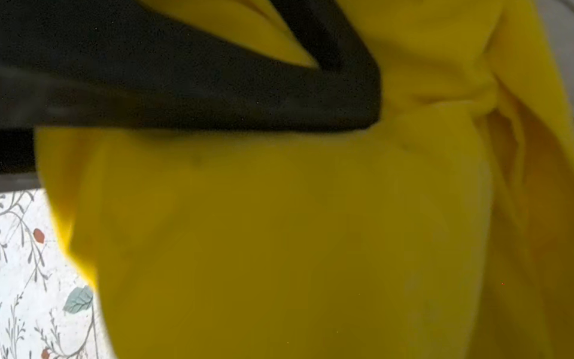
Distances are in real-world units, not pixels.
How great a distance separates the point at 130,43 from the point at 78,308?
21.1 cm

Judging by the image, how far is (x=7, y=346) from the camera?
0.882 ft

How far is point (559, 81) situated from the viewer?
9.4 centimetres

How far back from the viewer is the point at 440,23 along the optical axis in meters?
0.086

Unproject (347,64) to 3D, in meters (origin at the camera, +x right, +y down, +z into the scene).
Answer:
(0.012, -0.022, 0.078)

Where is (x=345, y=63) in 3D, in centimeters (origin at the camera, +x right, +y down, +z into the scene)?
(1.2, -2.2, 7.8)

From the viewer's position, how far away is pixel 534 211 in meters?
0.103

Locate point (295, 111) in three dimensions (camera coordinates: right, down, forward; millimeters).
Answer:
(1, -11, 69)

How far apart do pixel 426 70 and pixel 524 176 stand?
39mm

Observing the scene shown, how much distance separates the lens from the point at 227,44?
0.062m

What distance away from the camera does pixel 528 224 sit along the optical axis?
104 mm

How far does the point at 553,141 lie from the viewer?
0.314 ft

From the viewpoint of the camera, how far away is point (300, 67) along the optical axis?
0.071 meters

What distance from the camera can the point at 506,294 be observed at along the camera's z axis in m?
0.102
